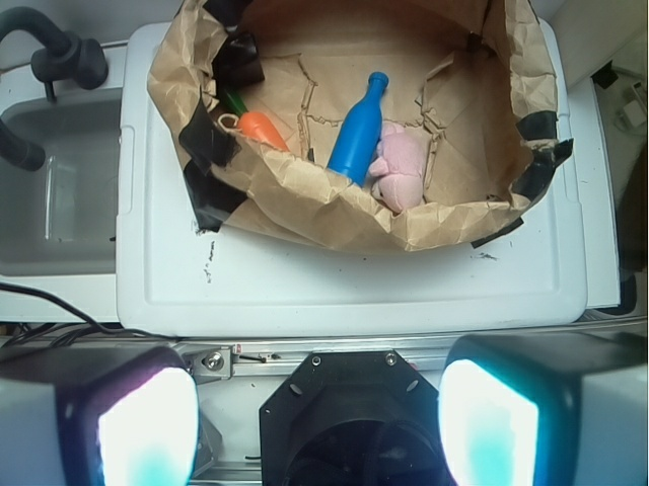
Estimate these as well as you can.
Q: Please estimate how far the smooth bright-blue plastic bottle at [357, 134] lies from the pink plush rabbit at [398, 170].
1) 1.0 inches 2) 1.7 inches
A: 2) 1.7 inches
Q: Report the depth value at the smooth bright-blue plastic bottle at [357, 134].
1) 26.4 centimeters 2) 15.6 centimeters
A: 1) 26.4 centimeters
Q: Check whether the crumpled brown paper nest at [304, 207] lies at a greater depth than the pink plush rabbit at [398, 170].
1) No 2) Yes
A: 1) No
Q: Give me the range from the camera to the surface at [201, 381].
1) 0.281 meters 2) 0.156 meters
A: 1) 0.281 meters
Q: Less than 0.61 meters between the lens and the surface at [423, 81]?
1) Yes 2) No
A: 1) Yes
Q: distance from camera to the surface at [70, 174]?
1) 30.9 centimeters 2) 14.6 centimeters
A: 1) 30.9 centimeters
